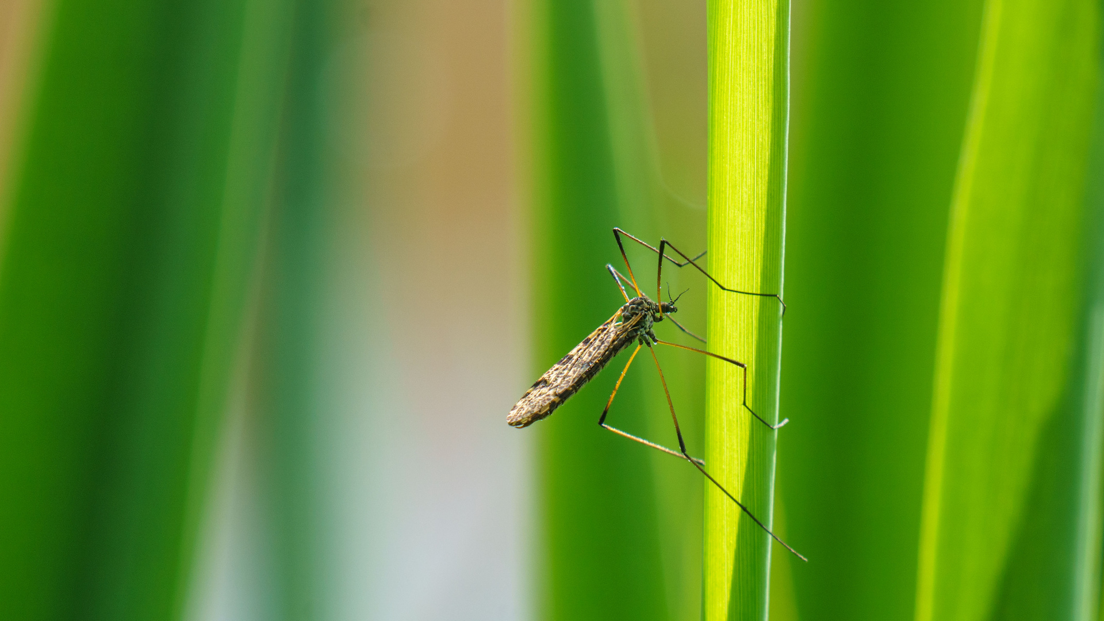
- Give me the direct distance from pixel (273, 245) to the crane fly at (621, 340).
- 3 cm
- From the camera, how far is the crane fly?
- 6 cm
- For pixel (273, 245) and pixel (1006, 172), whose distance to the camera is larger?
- Pixel (273, 245)
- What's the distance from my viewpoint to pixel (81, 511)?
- 5 cm
